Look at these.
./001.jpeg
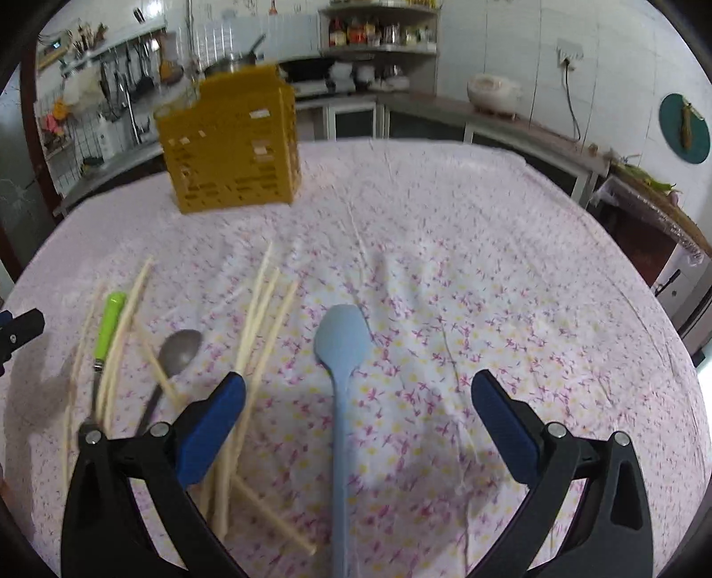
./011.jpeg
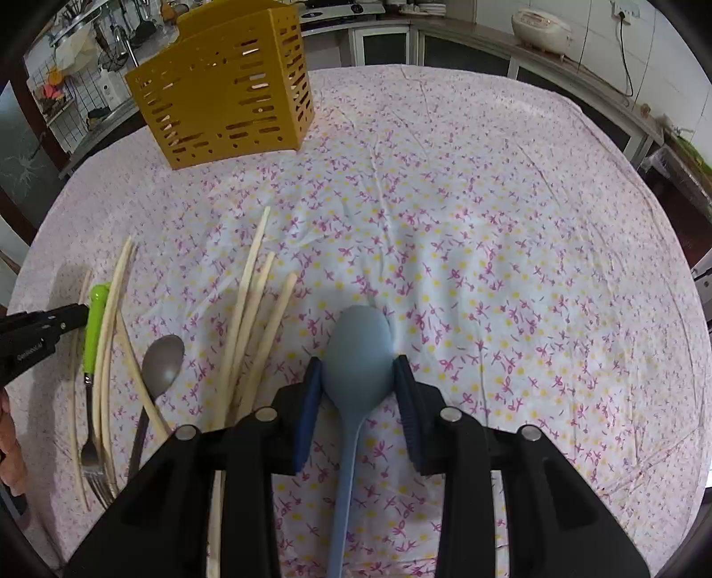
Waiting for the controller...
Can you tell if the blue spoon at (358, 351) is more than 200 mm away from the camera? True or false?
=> false
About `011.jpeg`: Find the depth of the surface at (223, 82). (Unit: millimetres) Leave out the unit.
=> 149
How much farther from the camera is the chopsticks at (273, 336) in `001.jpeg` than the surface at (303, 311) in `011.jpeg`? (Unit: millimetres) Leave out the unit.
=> 28
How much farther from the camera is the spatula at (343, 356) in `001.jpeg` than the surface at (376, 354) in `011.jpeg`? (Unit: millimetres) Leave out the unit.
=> 36
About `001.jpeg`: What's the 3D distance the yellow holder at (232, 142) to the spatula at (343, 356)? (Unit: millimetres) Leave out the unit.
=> 241
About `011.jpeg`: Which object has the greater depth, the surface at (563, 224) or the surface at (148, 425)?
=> surface at (563, 224)
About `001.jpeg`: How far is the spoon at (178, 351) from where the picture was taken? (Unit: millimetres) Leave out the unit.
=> 155
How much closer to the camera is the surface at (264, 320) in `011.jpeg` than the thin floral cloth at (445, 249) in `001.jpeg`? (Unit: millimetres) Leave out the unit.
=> 88
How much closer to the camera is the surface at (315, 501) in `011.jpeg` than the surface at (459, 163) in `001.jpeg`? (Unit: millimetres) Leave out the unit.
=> 288
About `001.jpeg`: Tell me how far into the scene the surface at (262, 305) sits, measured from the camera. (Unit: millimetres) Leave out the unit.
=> 186
